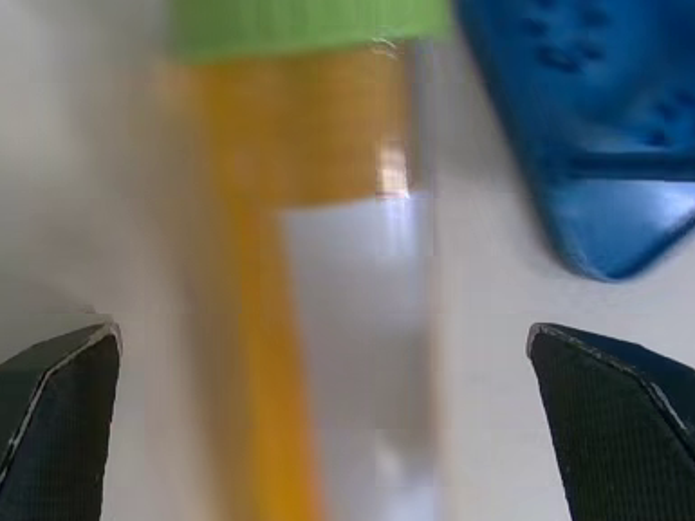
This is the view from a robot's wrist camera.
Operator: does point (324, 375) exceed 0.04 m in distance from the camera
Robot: yes
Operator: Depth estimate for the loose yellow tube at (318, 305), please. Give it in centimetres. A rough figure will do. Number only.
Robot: 9
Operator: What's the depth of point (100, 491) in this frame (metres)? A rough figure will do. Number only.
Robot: 0.09
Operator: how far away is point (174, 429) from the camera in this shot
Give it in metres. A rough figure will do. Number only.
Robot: 0.11
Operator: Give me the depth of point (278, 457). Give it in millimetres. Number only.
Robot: 98
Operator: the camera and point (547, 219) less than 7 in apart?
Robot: yes
